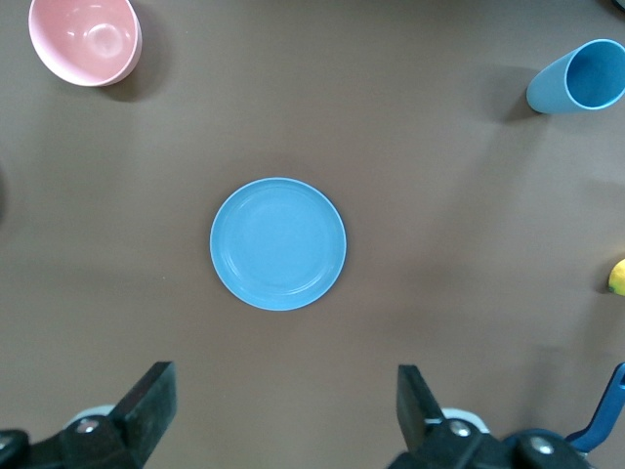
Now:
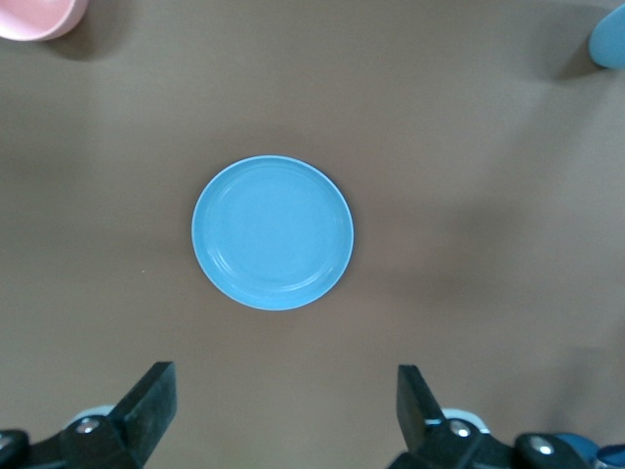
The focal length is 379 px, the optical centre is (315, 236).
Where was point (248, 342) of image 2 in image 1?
[253, 342]
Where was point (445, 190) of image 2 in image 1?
[421, 207]
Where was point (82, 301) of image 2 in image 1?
[108, 304]
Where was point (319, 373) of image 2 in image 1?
[316, 372]
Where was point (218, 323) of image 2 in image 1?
[227, 325]
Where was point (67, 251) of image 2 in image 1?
[99, 259]
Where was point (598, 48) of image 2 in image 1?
[534, 98]
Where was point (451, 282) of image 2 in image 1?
[430, 287]
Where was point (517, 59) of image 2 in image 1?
[472, 104]
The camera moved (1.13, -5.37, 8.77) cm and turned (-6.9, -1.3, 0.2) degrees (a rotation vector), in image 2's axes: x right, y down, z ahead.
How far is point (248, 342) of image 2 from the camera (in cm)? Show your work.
Match in image 1: (253, 342)
Lens distortion: small
With the camera's turn undone = (253, 342) rotated by (6.9, 1.3, -0.2) degrees = (264, 294)
Shift in y = 294 - 342 = -48 px
Pixels from centre = 294 - 236 = 58 px
Depth = (focal length · move down - pixels from centre · move ahead) / shift = (379 · (-5.37) - 58 · 8.77) / (-48) = (-2035.23 - 508.66) / (-48) = -2543.89 / (-48) = 53.0 cm
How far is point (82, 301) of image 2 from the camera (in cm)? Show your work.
Match in image 1: (108, 304)
Lens distortion: small
With the camera's turn undone = (108, 304) rotated by (6.9, 1.3, -0.2) degrees = (122, 258)
Shift in y = 258 - 301 = -43 px
Pixels from centre = 258 - 236 = 22 px
Depth = (focal length · move down - pixels from centre · move ahead) / shift = (379 · (-5.37) - 22 · 8.77) / (-43) = (-2035.23 - 192.94) / (-43) = -2228.17 / (-43) = 51.8 cm
